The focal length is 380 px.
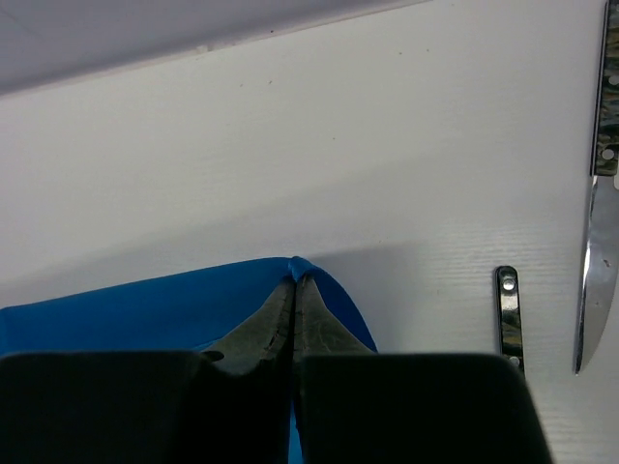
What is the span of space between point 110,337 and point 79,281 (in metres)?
0.067

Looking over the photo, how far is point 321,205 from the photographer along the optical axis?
0.277 m

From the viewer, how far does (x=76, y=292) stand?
0.319m

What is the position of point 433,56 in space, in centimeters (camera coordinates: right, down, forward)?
(8.6, -12.6, 26.7)

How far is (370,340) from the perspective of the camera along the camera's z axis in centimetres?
25.6

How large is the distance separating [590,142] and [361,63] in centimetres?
16.1

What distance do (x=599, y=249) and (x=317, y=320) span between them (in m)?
0.223

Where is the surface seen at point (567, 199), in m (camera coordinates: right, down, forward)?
(0.162, -0.022, 0.240)

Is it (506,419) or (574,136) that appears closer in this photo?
(506,419)

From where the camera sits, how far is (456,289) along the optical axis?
0.822ft

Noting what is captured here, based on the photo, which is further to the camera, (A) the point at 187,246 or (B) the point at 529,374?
(A) the point at 187,246

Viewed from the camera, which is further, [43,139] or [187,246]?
[43,139]

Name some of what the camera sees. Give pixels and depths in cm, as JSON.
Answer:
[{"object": "knife", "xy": [600, 243], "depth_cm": 23.3}]

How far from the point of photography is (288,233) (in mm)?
281

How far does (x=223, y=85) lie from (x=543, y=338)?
29.1 centimetres

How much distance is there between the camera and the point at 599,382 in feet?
0.745

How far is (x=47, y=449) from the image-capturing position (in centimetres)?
2.9

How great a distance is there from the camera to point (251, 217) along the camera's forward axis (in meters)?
0.288
